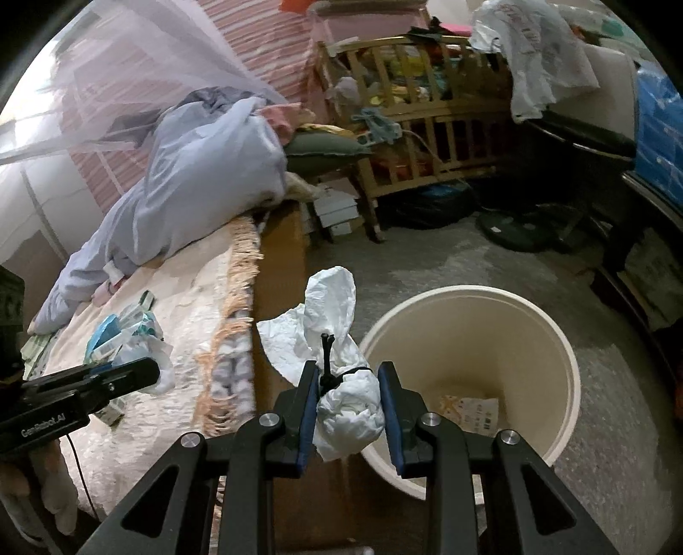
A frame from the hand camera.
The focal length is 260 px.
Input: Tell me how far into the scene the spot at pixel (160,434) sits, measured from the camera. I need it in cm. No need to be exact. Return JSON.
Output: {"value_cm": 18}
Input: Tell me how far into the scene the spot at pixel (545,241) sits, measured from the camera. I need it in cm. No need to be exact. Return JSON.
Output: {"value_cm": 78}
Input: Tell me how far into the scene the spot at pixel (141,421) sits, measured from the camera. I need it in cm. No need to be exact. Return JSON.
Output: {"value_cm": 20}
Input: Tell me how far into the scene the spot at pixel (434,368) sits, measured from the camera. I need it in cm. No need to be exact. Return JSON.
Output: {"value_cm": 42}
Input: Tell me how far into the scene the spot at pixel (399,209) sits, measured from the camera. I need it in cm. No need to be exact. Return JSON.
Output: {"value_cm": 104}
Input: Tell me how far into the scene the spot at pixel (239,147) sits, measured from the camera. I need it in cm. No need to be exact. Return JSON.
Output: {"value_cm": 34}
